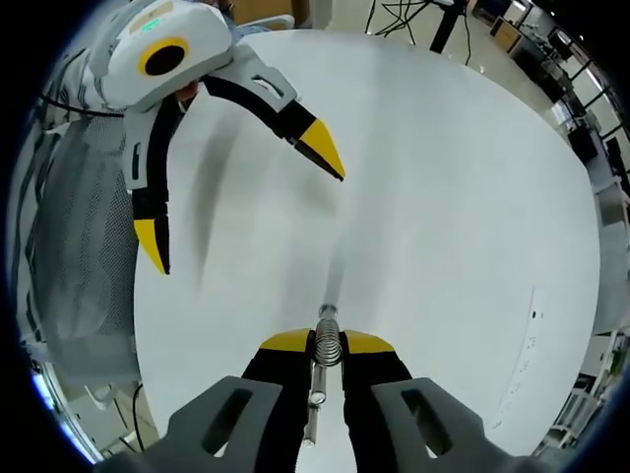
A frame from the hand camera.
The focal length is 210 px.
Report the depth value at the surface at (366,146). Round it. 21 cm.
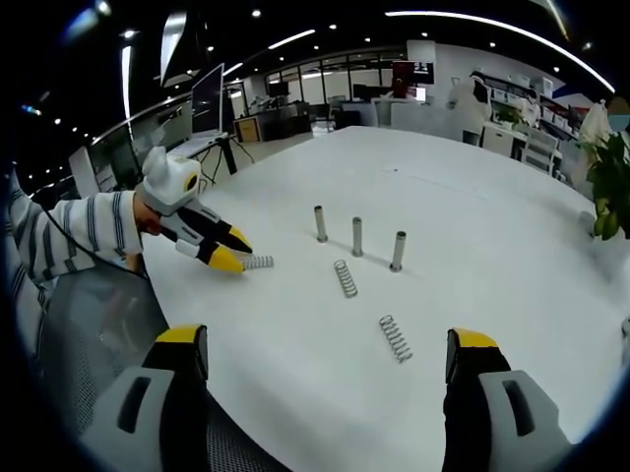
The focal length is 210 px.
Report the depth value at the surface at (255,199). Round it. 47 cm.
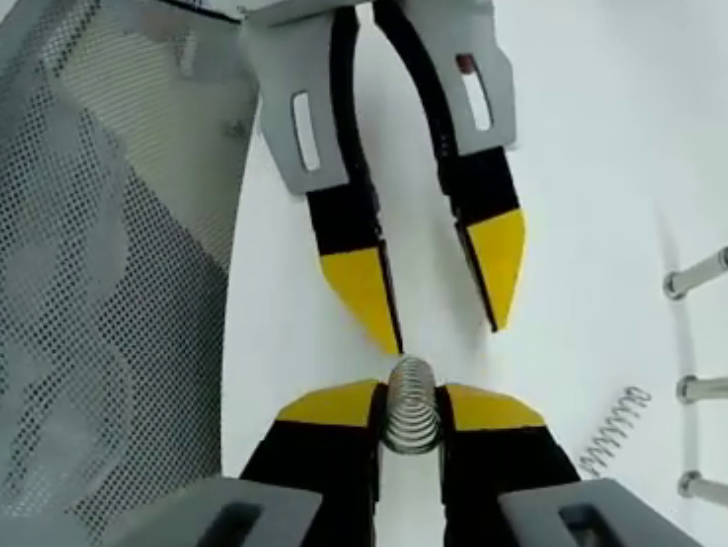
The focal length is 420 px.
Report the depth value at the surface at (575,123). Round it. 23 cm.
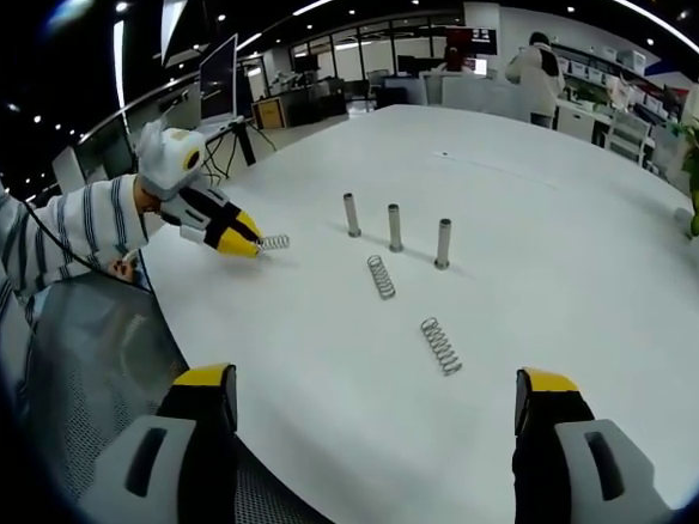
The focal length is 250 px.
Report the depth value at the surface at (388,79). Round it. 397 cm.
